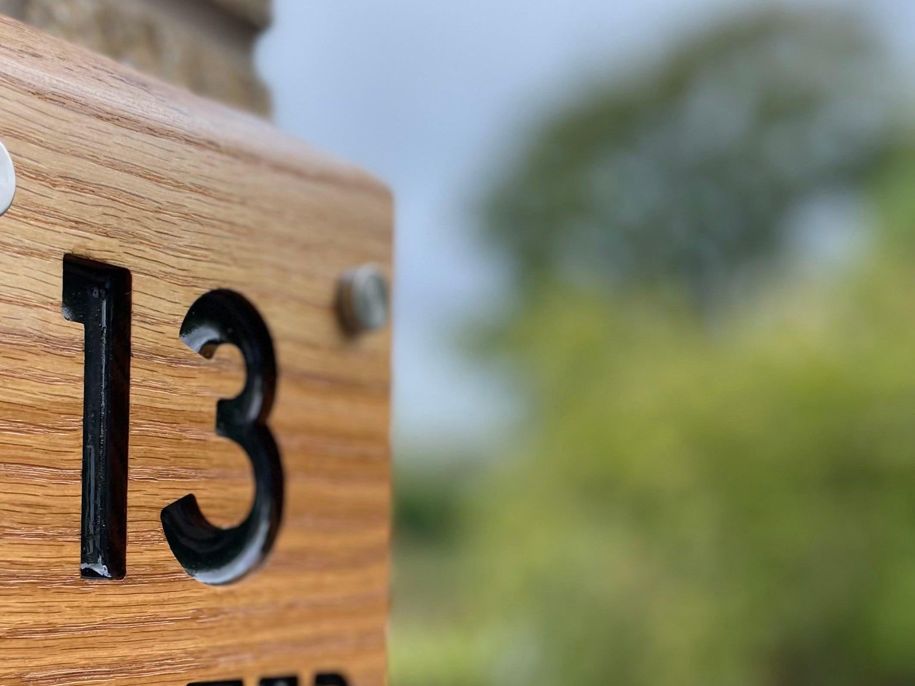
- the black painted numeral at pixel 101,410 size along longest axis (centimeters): 7.1
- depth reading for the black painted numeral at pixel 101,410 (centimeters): 40.6
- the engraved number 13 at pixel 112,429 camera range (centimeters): 40.8
